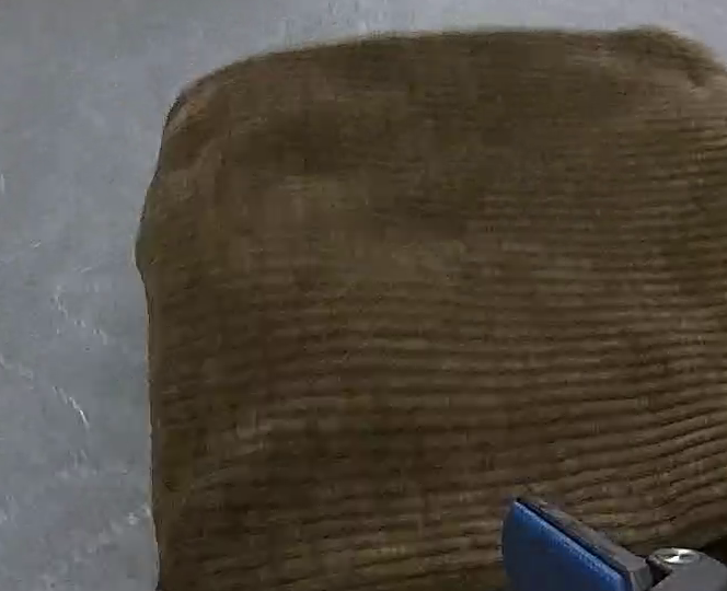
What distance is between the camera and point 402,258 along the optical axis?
291 mm

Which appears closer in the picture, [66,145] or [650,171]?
[650,171]

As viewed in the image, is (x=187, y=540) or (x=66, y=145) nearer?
(x=187, y=540)

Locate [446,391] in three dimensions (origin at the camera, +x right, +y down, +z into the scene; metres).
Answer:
(0.027, 0.031, 0.267)

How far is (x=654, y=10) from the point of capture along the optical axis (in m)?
0.630

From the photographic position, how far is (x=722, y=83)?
0.378 meters

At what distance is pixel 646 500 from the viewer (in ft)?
0.846

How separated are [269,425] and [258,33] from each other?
36.0 cm

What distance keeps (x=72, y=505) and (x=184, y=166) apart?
5.59 inches

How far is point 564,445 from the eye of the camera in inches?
10.53

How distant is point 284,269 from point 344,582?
10.8 centimetres

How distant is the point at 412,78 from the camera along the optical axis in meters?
0.354

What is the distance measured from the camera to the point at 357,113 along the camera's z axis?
33.8 cm

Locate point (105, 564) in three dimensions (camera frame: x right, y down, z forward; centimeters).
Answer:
(-8.9, 9.5, 26.5)

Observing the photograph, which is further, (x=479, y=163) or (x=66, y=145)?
(x=66, y=145)

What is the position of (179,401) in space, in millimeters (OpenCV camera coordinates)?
(-61, 35, 263)

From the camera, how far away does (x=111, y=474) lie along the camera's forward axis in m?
0.291

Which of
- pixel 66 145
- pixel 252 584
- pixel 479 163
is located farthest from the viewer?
pixel 66 145

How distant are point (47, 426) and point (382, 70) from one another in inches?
8.23

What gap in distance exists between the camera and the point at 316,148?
0.326 metres

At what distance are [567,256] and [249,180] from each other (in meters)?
0.127

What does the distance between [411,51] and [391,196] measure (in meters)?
0.088

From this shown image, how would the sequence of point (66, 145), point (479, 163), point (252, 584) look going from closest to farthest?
point (252, 584) → point (479, 163) → point (66, 145)
